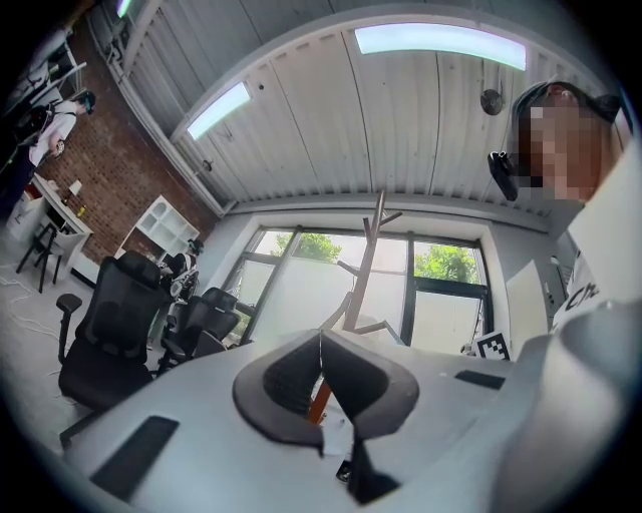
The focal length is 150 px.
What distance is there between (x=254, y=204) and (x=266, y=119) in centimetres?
161.0

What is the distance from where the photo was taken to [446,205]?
143.3 cm

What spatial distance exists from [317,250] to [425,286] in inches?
58.47

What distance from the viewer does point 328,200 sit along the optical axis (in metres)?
2.061

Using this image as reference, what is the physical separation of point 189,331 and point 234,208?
2695 millimetres

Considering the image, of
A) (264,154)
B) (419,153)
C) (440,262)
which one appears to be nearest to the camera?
(419,153)

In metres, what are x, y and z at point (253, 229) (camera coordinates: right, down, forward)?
(-1.287, -0.520, 2.757)

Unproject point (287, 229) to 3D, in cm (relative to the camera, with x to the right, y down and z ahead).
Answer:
(-59.1, -48.6, 266.6)

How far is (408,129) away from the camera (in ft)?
3.603

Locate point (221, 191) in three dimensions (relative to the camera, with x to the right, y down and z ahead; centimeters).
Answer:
(-215.7, -142.2, 281.8)

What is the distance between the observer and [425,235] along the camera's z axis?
69.69 inches

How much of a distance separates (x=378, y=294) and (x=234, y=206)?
328.9 cm

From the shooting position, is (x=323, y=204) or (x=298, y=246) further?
(x=298, y=246)

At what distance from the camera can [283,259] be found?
2206 mm

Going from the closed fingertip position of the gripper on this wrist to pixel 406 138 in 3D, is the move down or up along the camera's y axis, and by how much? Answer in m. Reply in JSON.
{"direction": "up", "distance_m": 1.250}

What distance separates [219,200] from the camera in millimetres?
2913

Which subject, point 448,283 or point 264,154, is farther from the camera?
point 264,154

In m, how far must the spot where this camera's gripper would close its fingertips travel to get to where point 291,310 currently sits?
1.878

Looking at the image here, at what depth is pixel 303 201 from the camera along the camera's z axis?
7.315 feet

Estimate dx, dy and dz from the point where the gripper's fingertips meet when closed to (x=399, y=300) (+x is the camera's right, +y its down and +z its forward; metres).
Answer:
(0.852, 0.416, 1.393)

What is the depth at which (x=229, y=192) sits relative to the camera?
9.119 ft

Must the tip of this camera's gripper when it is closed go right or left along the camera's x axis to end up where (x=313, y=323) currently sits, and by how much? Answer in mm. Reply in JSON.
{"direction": "left", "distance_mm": 87}

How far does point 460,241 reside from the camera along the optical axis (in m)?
1.563

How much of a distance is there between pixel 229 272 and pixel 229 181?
5.675 ft

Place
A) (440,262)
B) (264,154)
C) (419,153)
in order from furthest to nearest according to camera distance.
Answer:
(264,154), (440,262), (419,153)

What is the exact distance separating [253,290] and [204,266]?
1082mm

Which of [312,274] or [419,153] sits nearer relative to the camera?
[419,153]
